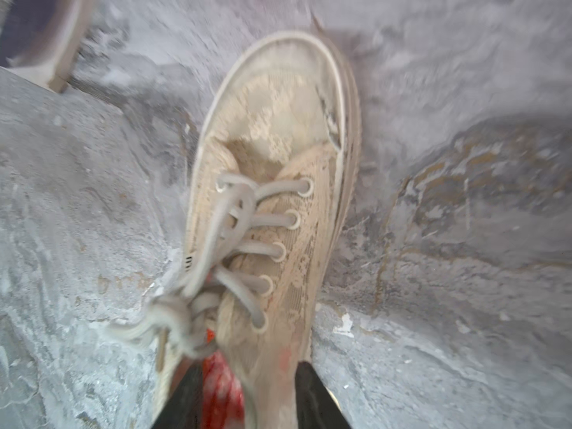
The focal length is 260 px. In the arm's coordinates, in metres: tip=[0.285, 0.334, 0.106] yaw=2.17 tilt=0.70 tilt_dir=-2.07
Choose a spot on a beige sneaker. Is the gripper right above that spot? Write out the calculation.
Beige sneaker: pixel (278, 153)
Going straight down, the gripper lands at: (255, 376)
Error right in the image ≈ -0.001 m
Error up in the image ≈ 0.098 m
Image right, in the arm's axes = (cos(yaw), sin(yaw)) = (cos(2.17), sin(2.17)) = (-0.564, 0.826)
Image up, in the arm's axes = (-sin(yaw), cos(yaw)) = (-0.826, -0.564)
Move = error right * image right + error up * image up = -0.001 * (-0.564, 0.826) + 0.098 * (-0.826, -0.564) = (-0.080, -0.056) m
Target = tip + move = (0.285, 0.334) + (-0.080, -0.056) = (0.205, 0.278) m
Length of the move = sqrt((-0.080)^2 + (-0.056)^2) = 0.098 m
Lined up (within 0.02 m)? 0.098 >= 0.02, so no
